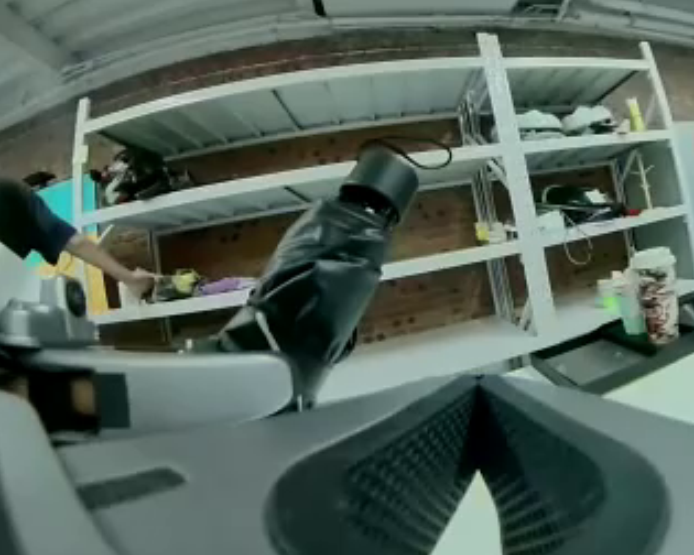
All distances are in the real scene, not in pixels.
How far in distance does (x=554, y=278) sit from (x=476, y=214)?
66.2 centimetres

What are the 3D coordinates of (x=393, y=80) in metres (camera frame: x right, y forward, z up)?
(0.156, 1.366, 0.891)

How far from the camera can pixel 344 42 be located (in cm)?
189.5

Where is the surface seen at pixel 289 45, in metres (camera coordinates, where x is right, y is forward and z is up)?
(-0.479, 1.950, 1.450)

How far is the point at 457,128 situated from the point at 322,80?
0.94 m

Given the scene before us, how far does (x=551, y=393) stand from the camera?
84 mm

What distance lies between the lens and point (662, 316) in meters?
0.44

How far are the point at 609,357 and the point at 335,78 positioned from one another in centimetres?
136.7

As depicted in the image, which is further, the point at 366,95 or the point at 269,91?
the point at 366,95

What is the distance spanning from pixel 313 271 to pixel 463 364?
1235 millimetres

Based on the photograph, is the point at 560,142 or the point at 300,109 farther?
the point at 300,109

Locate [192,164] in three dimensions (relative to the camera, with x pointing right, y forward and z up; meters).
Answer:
(-0.973, 2.051, 0.641)

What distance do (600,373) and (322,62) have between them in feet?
7.20

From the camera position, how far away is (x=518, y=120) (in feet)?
4.07

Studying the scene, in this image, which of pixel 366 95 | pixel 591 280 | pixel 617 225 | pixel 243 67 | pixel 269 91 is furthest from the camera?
pixel 243 67

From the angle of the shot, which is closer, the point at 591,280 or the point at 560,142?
the point at 560,142

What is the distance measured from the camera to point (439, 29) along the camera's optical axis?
178.8cm

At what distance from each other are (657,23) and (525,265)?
235.7cm

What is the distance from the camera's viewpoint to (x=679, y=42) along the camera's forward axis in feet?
4.56

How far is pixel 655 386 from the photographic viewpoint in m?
0.38

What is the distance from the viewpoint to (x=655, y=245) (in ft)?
4.57

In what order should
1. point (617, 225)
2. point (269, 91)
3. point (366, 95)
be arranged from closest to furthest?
point (617, 225), point (269, 91), point (366, 95)

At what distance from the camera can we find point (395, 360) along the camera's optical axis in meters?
1.53
